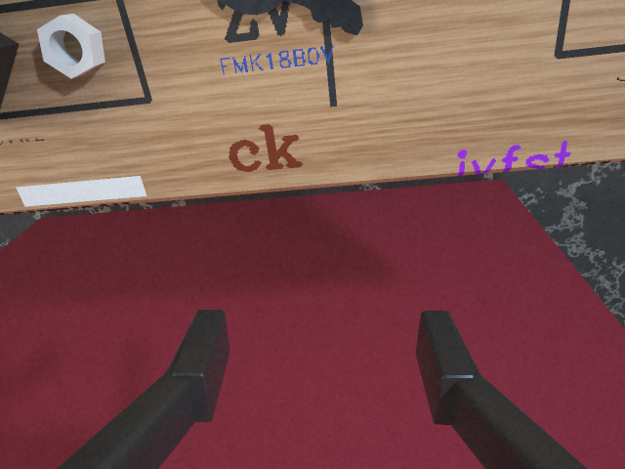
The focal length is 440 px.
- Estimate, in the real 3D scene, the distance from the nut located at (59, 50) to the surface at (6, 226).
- around 41.5 inches
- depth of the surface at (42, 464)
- around 17.0 inches
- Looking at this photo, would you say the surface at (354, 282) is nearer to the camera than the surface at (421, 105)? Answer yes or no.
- no
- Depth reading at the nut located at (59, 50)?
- around 4.5 inches
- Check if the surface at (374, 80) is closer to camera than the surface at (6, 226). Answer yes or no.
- yes
